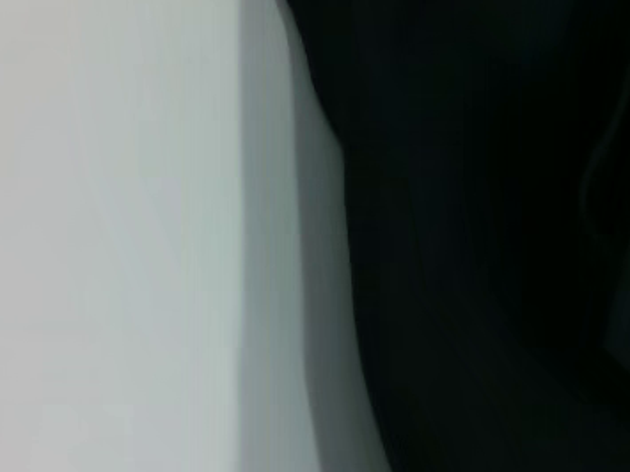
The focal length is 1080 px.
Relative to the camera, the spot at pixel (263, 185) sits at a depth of 0.222 metres.
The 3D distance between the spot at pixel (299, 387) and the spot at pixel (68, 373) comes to 0.044 metres.
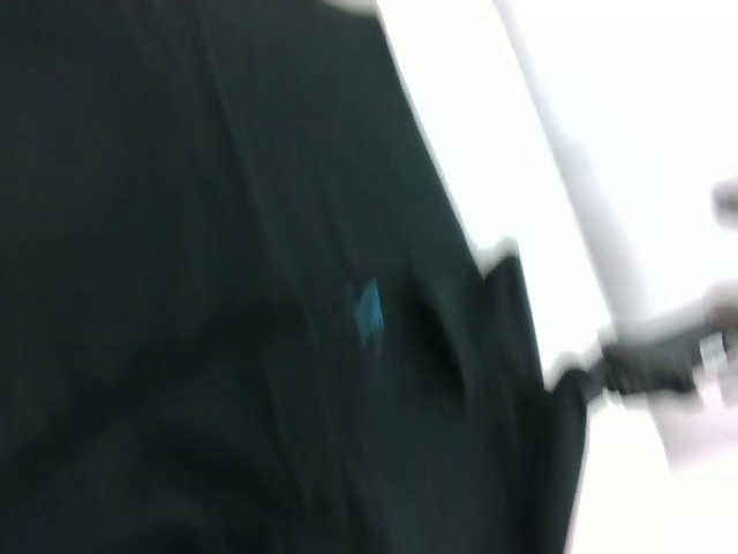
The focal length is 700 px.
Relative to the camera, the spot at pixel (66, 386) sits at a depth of 0.238 metres.
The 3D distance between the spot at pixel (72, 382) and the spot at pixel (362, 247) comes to 0.224 metres.
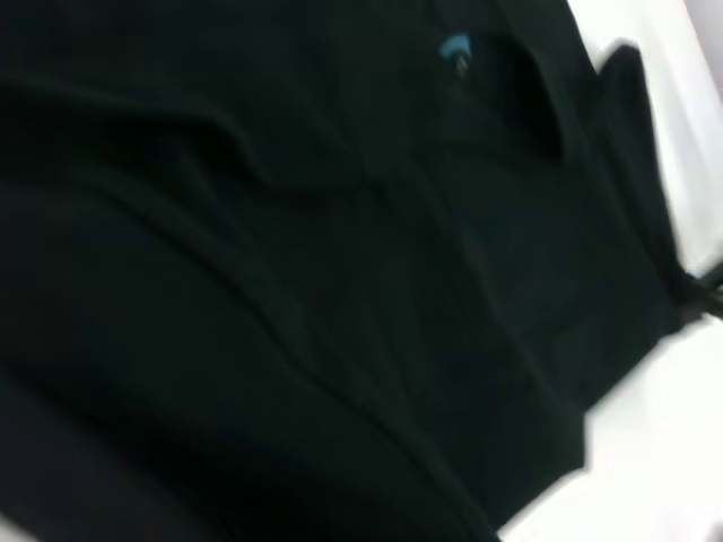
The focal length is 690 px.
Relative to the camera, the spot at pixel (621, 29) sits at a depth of 0.602 metres.
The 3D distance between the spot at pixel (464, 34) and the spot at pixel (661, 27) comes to 0.423 metres.
